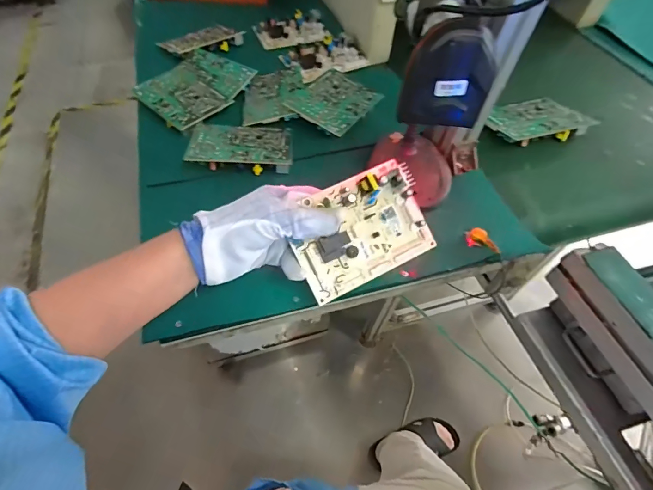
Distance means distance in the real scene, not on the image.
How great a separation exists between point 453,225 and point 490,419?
0.787 metres

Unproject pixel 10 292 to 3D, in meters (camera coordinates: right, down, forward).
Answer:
(-0.232, 0.035, 0.251)

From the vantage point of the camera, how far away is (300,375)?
1.123 m

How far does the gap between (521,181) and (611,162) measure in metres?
0.138

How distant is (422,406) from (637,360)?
0.842 m

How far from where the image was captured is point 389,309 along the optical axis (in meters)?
0.944

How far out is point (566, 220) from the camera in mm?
502

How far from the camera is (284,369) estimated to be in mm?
1121

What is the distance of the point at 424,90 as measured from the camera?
339 mm

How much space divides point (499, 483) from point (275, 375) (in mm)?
654

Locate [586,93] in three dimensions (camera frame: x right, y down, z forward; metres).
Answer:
(0.413, -0.244, 0.635)

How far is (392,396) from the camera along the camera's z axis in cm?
106.1

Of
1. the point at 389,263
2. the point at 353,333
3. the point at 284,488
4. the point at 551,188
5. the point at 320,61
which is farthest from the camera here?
the point at 353,333

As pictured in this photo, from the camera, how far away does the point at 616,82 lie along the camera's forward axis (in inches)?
25.11

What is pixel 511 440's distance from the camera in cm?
101.4

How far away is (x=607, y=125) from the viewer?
0.586 metres

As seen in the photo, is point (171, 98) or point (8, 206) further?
point (8, 206)

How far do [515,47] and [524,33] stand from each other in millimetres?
15

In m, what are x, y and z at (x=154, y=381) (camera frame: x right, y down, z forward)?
(-0.489, 0.386, 1.002)

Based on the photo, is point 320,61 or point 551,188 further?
point 320,61

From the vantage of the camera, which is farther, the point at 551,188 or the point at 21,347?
the point at 551,188

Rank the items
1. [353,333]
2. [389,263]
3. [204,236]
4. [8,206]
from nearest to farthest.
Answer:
[204,236], [389,263], [353,333], [8,206]

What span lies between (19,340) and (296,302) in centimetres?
23.7
